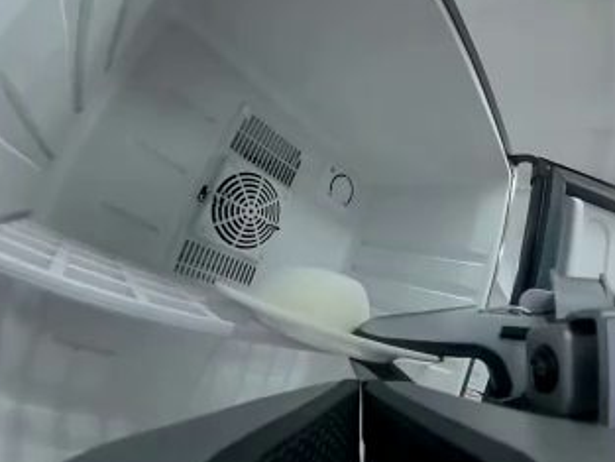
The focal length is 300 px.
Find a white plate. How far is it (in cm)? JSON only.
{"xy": [374, 352], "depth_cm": 16.4}
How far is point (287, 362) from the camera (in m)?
0.368
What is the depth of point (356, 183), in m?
0.426
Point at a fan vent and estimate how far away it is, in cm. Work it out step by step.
Position in the image: (248, 203)
Edges: (245, 172), (245, 248)
Size in the image = 248 - 172 = 76 px
Actual size ≈ 8.1 cm
Distance from the camera = focal length × actual size / size in the image = 300 × 8.1 / 76 = 32.0 cm
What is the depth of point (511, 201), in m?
0.319
